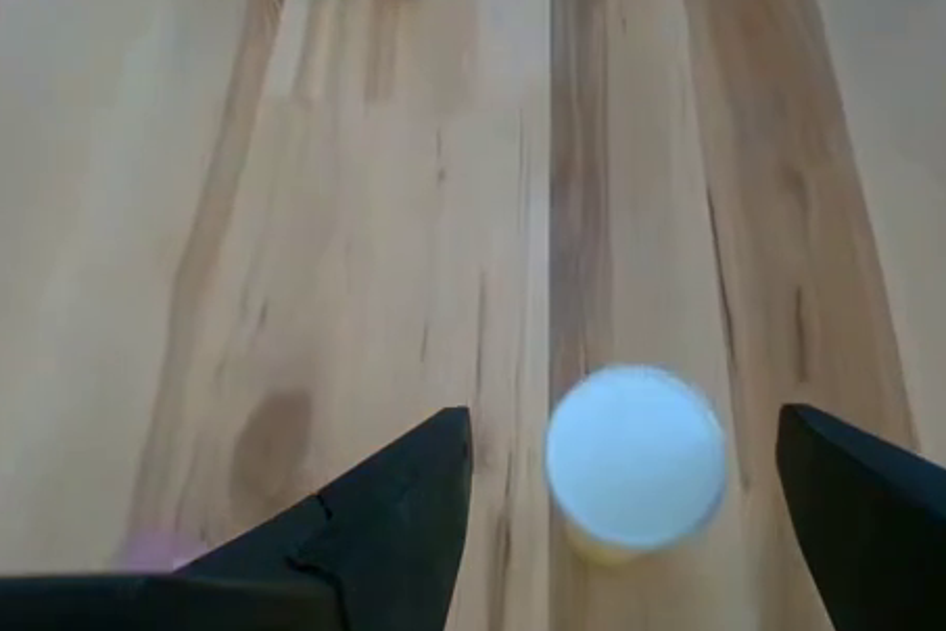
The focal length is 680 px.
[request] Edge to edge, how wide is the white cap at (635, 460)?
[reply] 27 millimeters
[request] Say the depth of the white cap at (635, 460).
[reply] 97 millimeters
